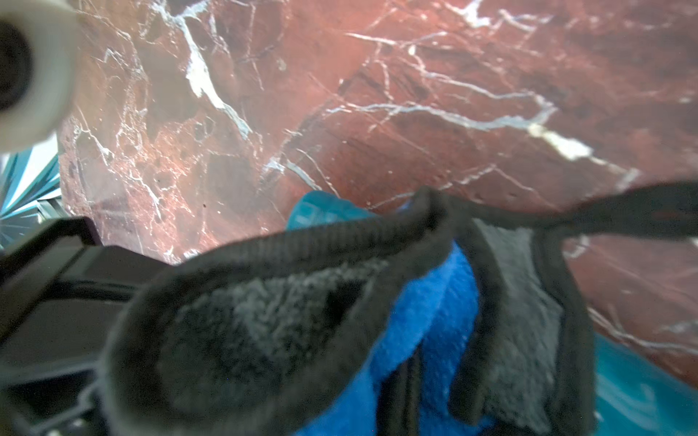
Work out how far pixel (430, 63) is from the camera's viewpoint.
Pixel (430, 63) appears at a camera distance of 10.1 centimeters.

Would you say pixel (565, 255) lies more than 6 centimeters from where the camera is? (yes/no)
Yes

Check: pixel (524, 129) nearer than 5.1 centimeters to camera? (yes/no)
No

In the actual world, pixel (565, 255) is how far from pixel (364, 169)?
Straight-line distance, pixel (565, 255) to pixel (364, 169): 8.8 centimeters.

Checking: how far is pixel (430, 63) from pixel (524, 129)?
The straight-line distance between pixel (430, 63) and pixel (524, 129) is 4.4 centimeters.

